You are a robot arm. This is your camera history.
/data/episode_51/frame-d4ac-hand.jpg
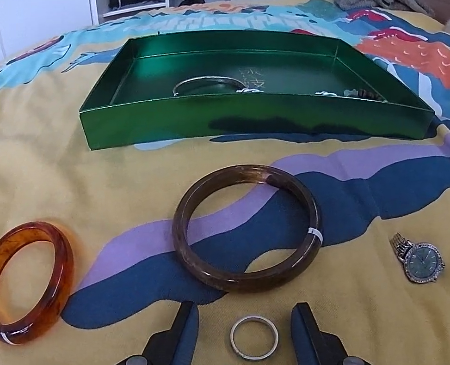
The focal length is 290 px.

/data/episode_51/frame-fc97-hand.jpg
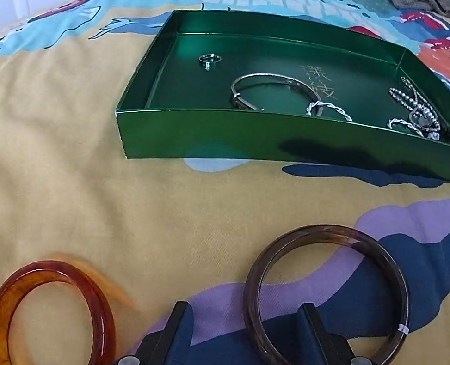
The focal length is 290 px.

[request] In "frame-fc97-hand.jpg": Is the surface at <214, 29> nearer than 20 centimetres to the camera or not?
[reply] No.
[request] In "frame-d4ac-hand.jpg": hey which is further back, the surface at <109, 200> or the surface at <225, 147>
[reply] The surface at <225, 147>.
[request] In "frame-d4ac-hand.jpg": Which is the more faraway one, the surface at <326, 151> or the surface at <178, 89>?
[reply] The surface at <178, 89>.
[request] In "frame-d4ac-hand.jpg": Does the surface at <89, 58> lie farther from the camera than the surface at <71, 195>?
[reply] Yes.
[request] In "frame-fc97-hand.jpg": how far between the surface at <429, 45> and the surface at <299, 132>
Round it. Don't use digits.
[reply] Fifty-two centimetres.
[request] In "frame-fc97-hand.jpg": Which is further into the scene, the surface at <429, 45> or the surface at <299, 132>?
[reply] The surface at <429, 45>.
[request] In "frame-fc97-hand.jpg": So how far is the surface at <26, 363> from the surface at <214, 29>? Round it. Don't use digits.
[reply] Thirty-five centimetres.
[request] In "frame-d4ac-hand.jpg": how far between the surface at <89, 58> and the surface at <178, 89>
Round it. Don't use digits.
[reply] Twenty-five centimetres.
